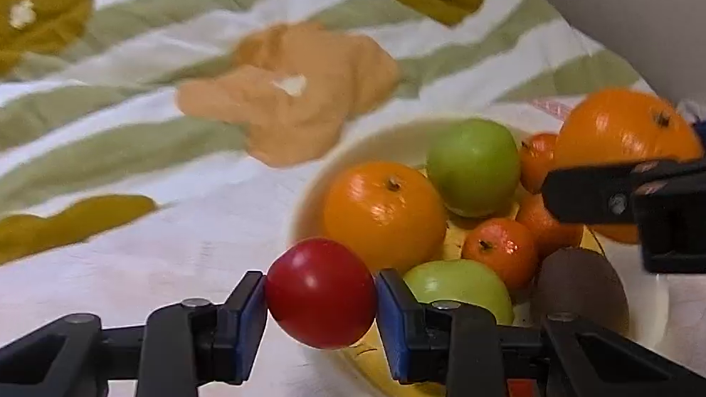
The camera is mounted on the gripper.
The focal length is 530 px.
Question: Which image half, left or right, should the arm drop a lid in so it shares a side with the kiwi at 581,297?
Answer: right

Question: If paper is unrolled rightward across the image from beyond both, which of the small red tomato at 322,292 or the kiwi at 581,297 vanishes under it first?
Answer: the small red tomato

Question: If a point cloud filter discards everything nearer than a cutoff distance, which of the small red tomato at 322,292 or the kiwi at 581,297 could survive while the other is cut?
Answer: the kiwi

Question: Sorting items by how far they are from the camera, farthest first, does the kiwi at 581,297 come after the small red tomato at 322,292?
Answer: no

